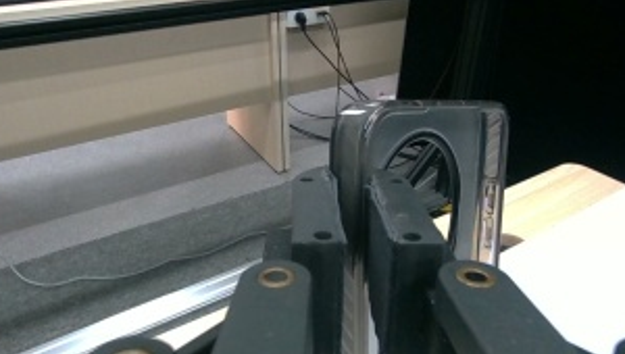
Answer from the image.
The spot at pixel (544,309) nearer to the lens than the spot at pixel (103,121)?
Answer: yes
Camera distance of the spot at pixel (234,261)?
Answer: 1.46 m
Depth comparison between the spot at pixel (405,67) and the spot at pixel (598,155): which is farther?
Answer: the spot at pixel (405,67)
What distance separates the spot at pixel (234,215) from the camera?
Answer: 1.66 m
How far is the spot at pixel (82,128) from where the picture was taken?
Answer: 1.45 m
